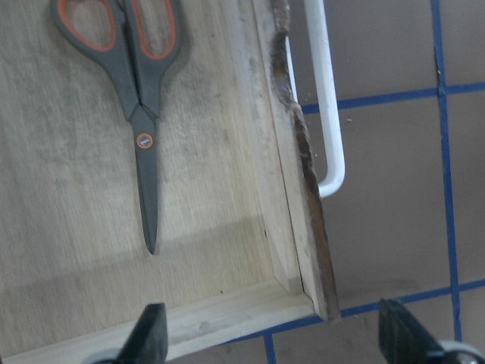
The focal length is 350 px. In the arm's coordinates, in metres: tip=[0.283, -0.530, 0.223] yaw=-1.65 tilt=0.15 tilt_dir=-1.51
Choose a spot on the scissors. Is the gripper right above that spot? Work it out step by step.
Scissors: pixel (135, 70)
Going straight down, the gripper lands at: (240, 248)
Error right in the image: about -0.068 m
Error up in the image: about 0.128 m
Image right, in the arm's axes = (cos(yaw), sin(yaw)) = (cos(-1.65), sin(-1.65)) = (-0.079, -0.997)
Image up, in the arm's axes = (-sin(yaw), cos(yaw)) = (0.997, -0.079)
Move = error right * image right + error up * image up = -0.068 * (-0.079, -0.997) + 0.128 * (0.997, -0.079) = (0.133, 0.058) m
New position = tip + move = (0.283, -0.530) + (0.133, 0.058) = (0.416, -0.472) m
Distance to move = sqrt(0.133^2 + 0.058^2) = 0.145 m
Lined up (within 0.02 m)? 0.145 >= 0.02, so no
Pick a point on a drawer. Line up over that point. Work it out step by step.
Drawer: pixel (239, 265)
Going straight down, the gripper lands at: (240, 248)
Error right in the image: about -0.001 m
Error up in the image: about -0.013 m
Image right, in the arm's axes = (cos(yaw), sin(yaw)) = (cos(-1.65), sin(-1.65)) = (-0.079, -0.997)
Image up, in the arm's axes = (-sin(yaw), cos(yaw)) = (0.997, -0.079)
Move = error right * image right + error up * image up = -0.001 * (-0.079, -0.997) + (-0.013) * (0.997, -0.079) = (-0.013, 0.002) m
New position = tip + move = (0.283, -0.530) + (-0.013, 0.002) = (0.270, -0.528) m
Distance to move = sqrt((-0.013)^2 + 0.002^2) = 0.013 m
Lined up to begin with (within 0.02 m)? 0.013 < 0.02, so yes
